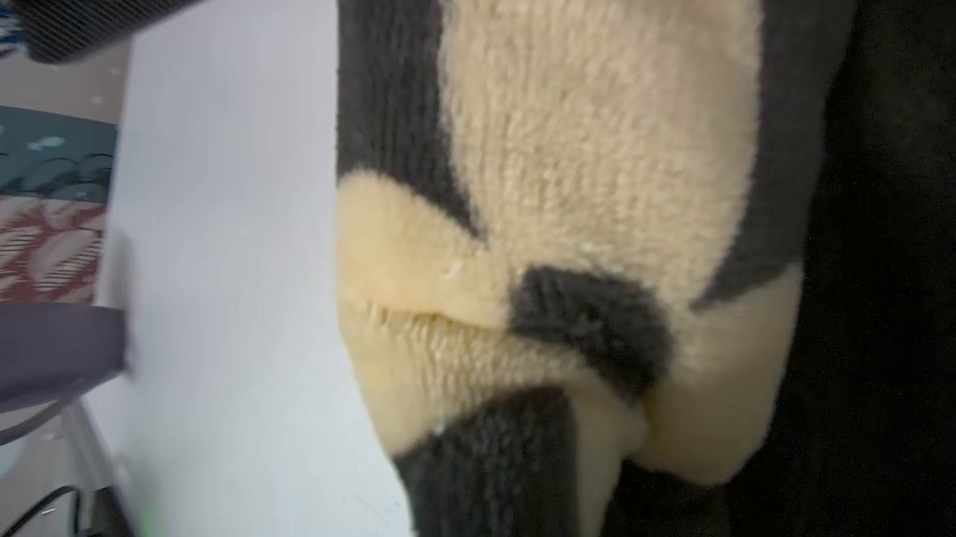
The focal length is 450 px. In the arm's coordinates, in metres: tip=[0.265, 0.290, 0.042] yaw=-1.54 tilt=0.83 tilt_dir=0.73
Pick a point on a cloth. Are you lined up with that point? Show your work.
Cloth: at (581, 157)
Going straight down, the gripper lands at: (607, 418)
Offset right in the picture ≈ 0.031 m (measured in the arm's xy plane; from this camera angle, the point appears left of the landing spot)
Offset up in the picture ≈ 0.051 m
Picture right, in the arm's axes = (cos(yaw), sin(yaw)) = (cos(-1.54), sin(-1.54)) = (0.031, -1.000)
Picture up, in the arm's axes = (-sin(yaw), cos(yaw)) = (1.000, 0.031)
Move = offset right × picture right + offset up × picture up = 0.031 × (0.031, -1.000) + 0.051 × (1.000, 0.031) = (0.052, -0.029) m
Goal = tip + move = (0.265, 0.290) + (0.052, -0.029) = (0.317, 0.261) m
Distance to move = √(0.052² + (-0.029)²) = 0.060 m
Lined up (within 0.02 m)? 0.060 ≥ 0.02, so no
